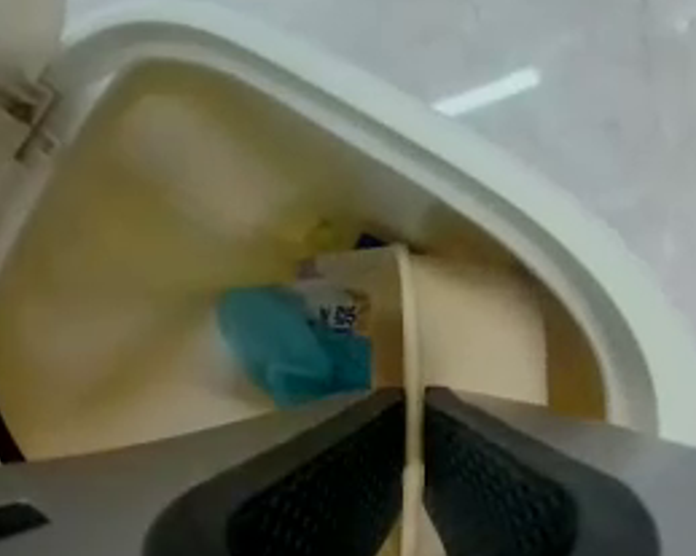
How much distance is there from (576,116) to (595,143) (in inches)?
1.73

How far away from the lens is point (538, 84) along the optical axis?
1.498 feet

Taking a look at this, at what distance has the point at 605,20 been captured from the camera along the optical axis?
1.423 ft

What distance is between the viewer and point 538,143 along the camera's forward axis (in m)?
0.46

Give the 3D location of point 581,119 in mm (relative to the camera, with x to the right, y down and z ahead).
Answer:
(301, -198, 443)

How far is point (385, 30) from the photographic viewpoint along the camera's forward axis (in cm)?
50.6

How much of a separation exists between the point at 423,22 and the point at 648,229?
0.42 metres

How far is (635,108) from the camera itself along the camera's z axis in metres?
0.42

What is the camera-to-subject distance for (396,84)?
50.0 cm

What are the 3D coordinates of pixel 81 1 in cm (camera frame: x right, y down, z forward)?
(-57.0, -52.4, 65.3)

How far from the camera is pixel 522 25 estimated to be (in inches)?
18.21

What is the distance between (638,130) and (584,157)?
91mm

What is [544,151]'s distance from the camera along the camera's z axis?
1.489 ft

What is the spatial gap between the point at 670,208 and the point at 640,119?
12.6 centimetres

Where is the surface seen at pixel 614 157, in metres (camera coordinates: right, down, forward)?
(0.337, -0.144, 0.432)

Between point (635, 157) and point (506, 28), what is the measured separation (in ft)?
0.84

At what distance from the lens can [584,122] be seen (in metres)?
0.44
